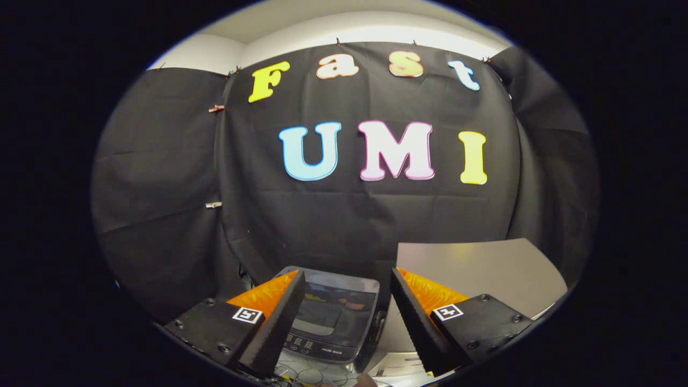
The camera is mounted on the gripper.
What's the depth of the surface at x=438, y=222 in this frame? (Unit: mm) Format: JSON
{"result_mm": 777}

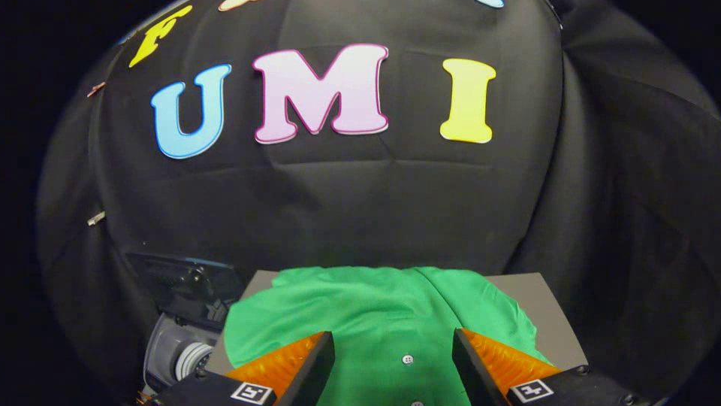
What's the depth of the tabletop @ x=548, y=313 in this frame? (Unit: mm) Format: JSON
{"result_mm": 182}

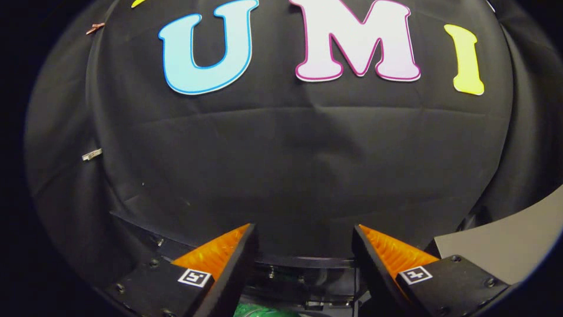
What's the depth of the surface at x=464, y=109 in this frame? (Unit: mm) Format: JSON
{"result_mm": 388}

